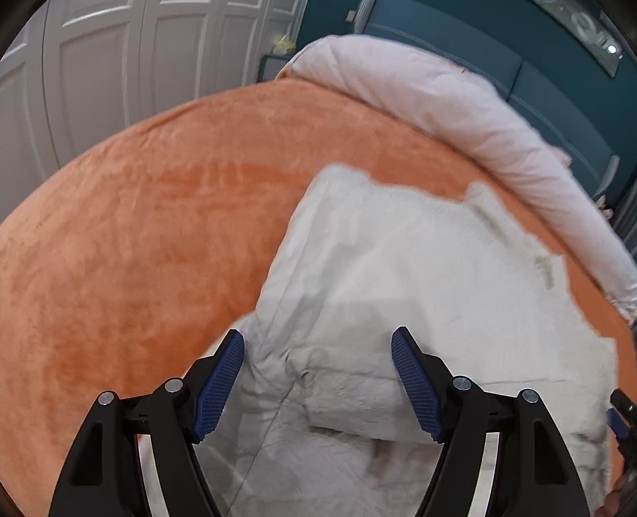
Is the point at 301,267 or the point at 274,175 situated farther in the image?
the point at 274,175

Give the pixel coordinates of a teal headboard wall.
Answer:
(525, 53)

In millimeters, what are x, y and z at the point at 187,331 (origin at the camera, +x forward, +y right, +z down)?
(136, -80, 44)

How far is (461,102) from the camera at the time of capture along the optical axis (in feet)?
1.604

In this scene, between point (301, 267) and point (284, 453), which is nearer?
point (284, 453)

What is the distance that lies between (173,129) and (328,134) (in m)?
0.236

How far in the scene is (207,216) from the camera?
19.9 centimetres

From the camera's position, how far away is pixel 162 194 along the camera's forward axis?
200 mm

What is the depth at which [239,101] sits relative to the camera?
0.396 m

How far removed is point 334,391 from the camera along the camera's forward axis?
0.362 feet

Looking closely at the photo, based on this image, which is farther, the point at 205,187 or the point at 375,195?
the point at 205,187

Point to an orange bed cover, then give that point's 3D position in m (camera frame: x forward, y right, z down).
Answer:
(131, 239), at (0.162, -0.146, -0.017)

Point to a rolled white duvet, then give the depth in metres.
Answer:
(462, 115), 0.500 metres

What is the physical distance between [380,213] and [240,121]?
0.933 feet

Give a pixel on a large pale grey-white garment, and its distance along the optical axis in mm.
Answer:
(400,280), 147 mm

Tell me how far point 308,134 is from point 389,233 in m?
0.260

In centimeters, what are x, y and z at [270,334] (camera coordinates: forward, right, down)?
(12.7, -2.5, 3.9)

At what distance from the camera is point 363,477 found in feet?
0.308

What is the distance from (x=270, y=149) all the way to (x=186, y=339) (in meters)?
0.248

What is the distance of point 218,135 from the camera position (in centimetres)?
29.1

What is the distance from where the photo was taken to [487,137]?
492 millimetres
